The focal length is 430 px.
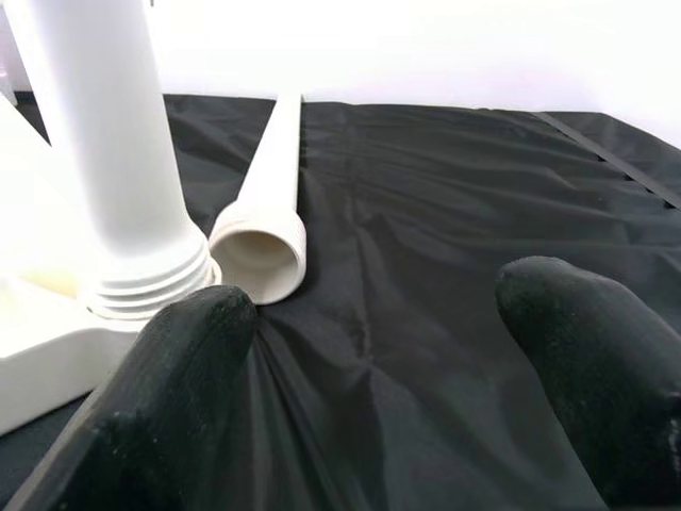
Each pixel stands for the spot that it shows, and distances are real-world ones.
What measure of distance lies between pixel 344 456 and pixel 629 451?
0.109 metres

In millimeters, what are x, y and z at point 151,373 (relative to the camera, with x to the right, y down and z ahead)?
(-28, 18, 63)

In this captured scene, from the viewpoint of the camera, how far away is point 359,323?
0.699ft

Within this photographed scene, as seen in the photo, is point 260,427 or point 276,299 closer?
point 260,427

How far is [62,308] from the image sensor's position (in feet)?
0.515

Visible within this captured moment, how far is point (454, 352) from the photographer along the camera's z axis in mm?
203

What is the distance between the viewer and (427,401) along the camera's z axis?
0.176m

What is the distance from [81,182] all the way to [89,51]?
4.1cm

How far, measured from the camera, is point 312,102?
517mm

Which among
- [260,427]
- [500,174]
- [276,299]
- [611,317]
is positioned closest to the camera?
[611,317]

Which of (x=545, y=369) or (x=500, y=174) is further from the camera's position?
(x=500, y=174)

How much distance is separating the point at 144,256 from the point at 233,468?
0.259ft

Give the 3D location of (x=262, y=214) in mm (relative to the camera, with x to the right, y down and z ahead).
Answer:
(-38, -17, 210)

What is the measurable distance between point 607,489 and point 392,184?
0.306 meters

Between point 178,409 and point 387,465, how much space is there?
4.34 inches

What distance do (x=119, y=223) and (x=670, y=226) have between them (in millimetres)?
392

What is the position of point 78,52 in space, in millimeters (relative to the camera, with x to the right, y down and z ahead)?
(-73, -55, 120)

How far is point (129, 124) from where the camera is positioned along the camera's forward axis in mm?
131

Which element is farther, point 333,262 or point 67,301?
point 333,262

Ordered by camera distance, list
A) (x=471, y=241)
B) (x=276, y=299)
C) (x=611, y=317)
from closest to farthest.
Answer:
(x=611, y=317) → (x=276, y=299) → (x=471, y=241)

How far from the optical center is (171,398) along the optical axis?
6.2cm

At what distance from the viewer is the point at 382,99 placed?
1.698 feet

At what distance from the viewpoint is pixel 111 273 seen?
0.151 metres
